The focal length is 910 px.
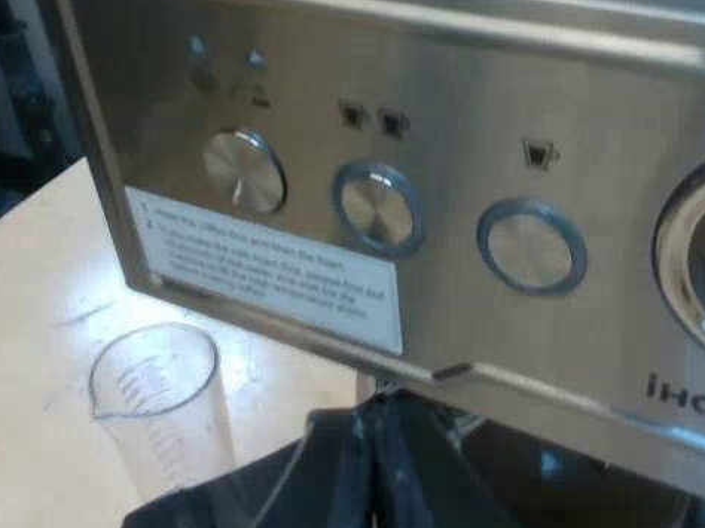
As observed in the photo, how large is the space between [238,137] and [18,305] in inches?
17.74

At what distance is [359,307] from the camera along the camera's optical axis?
19.0 centimetres

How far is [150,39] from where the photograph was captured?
17.3 centimetres

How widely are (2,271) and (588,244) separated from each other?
0.536 m

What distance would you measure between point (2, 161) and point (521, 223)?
1.601m

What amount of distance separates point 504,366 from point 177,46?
0.088m

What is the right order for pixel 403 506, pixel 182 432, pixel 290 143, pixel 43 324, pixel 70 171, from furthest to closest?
pixel 70 171 → pixel 43 324 → pixel 182 432 → pixel 290 143 → pixel 403 506

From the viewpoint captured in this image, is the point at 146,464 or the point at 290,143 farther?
the point at 146,464

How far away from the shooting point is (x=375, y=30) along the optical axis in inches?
5.80

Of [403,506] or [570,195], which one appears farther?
[570,195]

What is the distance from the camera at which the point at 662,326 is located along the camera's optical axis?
154 millimetres

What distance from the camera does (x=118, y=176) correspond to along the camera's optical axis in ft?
0.671

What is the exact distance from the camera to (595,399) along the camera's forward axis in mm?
172

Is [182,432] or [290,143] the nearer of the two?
[290,143]

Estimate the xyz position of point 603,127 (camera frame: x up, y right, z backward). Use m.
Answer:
(0.021, 0.038, -0.137)

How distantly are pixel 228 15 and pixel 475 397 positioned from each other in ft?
0.297

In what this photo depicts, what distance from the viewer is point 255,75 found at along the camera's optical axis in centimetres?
16.6

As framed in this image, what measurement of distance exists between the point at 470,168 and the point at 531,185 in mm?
11

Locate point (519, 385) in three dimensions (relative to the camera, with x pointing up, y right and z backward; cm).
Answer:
(-2.4, 3.3, -18.0)

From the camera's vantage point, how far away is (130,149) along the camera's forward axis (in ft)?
0.645

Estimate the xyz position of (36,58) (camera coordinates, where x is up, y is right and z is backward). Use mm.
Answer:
(241, -371, -1080)

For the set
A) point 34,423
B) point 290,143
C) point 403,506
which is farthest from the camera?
point 34,423

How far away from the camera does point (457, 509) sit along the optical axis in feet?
0.282
